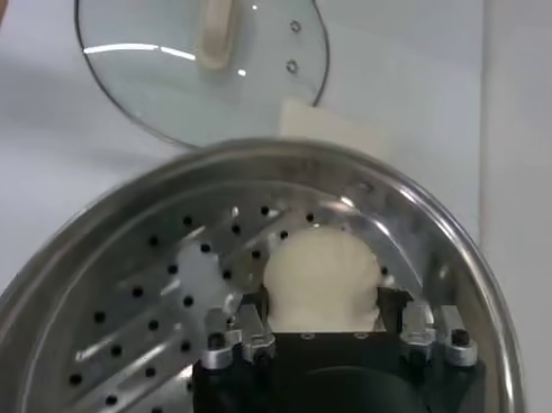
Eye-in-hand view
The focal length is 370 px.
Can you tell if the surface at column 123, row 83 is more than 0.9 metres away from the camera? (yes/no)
no
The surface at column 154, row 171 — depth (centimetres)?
22.7 centimetres
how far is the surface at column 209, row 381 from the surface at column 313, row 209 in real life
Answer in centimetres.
16.0 centimetres
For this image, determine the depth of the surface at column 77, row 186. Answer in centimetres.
38.2 centimetres
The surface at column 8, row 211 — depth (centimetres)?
36.3 centimetres
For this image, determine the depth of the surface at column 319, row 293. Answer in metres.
0.224 metres
